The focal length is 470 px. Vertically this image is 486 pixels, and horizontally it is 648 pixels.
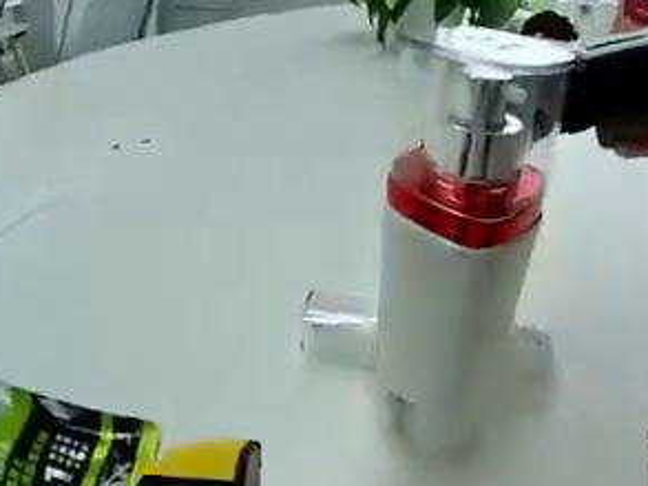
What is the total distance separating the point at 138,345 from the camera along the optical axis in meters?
0.246

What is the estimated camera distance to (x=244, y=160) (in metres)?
0.428

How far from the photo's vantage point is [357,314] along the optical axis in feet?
0.733

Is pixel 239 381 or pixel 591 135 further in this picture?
pixel 591 135

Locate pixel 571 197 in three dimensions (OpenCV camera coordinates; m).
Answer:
(0.218, -0.040, 0.372)

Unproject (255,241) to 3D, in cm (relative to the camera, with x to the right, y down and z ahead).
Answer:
(-4.8, -0.1, 32.2)

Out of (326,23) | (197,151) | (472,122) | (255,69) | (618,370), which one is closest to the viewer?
(472,122)

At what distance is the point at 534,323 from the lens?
0.251m

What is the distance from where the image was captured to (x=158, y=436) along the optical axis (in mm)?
198

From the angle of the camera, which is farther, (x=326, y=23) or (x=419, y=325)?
(x=326, y=23)

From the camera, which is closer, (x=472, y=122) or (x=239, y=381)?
(x=472, y=122)

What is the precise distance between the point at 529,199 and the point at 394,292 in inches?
1.92

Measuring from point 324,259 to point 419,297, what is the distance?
0.583 feet

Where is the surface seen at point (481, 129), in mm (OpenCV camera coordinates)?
(37, -27, 104)

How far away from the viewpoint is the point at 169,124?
506 millimetres

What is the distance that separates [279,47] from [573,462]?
0.832 meters

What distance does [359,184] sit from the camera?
0.389 meters

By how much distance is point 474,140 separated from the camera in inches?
4.17

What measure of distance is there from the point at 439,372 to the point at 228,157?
0.336 m

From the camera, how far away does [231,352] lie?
24.3 cm

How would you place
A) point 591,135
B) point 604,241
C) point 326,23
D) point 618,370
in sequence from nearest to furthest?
point 618,370 → point 604,241 → point 591,135 → point 326,23

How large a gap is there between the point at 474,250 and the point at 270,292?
0.184m

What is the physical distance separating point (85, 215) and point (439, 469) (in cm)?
32.4
